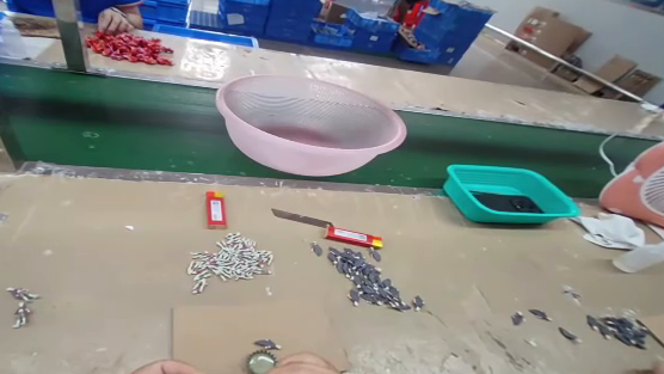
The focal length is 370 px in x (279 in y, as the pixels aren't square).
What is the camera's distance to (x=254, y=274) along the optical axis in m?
0.44

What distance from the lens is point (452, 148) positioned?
93.1 centimetres

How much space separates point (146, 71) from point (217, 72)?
0.583 ft

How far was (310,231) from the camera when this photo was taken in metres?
0.54

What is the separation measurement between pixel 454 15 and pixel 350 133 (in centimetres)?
348.3

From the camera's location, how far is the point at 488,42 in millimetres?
5026

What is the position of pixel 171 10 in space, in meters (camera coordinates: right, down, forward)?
(-0.762, -1.101, 1.719)

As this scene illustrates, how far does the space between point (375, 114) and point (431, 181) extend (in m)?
0.20

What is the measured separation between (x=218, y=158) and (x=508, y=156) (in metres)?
0.70

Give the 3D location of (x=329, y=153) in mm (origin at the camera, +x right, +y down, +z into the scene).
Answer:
(-9, -73, 633)

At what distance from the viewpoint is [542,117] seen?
1322 millimetres

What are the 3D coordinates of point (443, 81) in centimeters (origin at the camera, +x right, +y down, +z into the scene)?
(36.2, -46.8, 138.3)

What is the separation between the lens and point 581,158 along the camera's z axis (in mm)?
1111

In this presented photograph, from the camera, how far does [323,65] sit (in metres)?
1.20

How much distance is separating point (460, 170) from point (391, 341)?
1.442 feet

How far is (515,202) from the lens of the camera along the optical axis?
772 mm

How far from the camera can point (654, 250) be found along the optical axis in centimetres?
68.9
